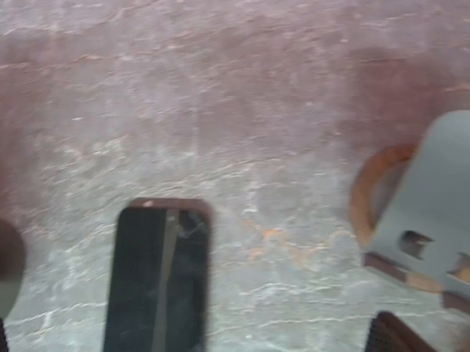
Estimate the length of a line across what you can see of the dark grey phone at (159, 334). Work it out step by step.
Actual size ≈ 6.9 cm
Edge pixels: (106, 331), (204, 338)
Size in the image = √((204 - 106)² + (338 - 331)²) = 98 px
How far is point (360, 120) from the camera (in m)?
0.292
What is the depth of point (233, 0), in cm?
34.7
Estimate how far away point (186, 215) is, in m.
0.277
